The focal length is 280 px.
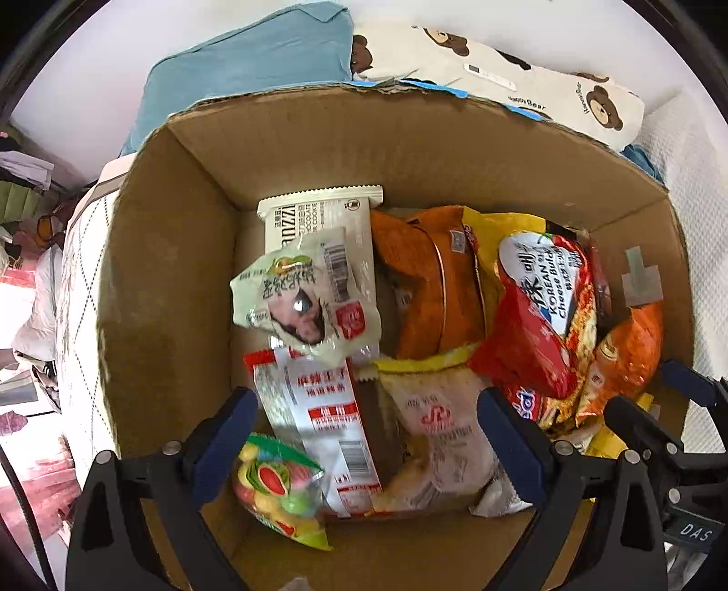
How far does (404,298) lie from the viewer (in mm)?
161

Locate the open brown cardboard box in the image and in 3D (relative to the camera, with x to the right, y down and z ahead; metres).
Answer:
[182,255], at (-0.094, -0.027, 0.117)

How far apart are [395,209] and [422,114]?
0.279 ft

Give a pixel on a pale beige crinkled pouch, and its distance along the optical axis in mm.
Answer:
[437,432], 128 mm

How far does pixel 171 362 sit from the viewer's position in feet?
0.352

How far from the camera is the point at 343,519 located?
0.159 meters

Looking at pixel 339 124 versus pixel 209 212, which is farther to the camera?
pixel 209 212

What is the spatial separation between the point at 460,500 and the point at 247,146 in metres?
0.264

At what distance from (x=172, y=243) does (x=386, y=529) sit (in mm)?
225

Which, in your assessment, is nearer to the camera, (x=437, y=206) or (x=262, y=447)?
(x=262, y=447)

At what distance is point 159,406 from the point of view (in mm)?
94

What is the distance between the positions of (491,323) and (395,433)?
0.092m

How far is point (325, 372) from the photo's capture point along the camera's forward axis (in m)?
0.138

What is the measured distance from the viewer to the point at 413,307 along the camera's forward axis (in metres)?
0.156

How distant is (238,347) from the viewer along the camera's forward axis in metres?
0.166

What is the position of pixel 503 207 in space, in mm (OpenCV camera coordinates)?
(97, -73, 175)

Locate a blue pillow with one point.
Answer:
(255, 68)

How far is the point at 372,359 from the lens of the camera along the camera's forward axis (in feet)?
0.472

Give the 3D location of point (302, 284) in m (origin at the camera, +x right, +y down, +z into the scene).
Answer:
(-0.030, -0.011, 0.121)

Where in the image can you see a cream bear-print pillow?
(501,77)

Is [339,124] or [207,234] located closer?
[339,124]
